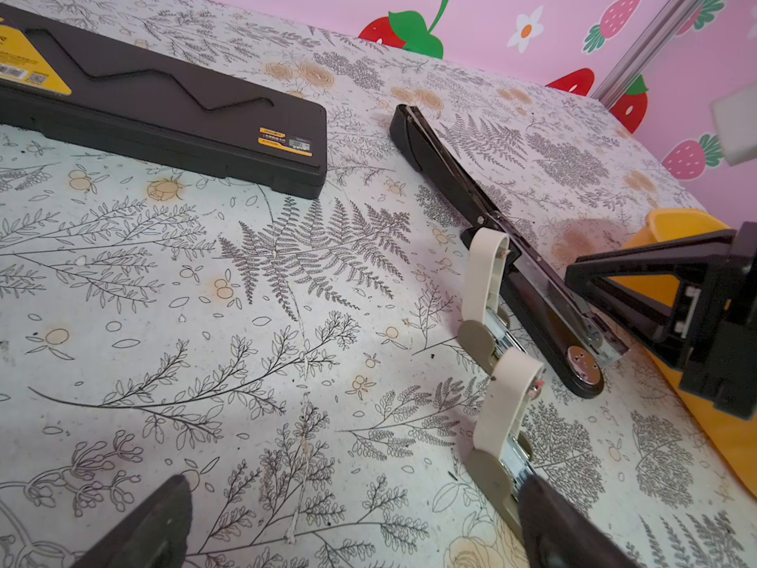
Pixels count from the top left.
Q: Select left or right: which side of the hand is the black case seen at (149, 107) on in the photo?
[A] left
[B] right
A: A
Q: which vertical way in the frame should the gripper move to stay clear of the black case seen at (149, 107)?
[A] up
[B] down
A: B
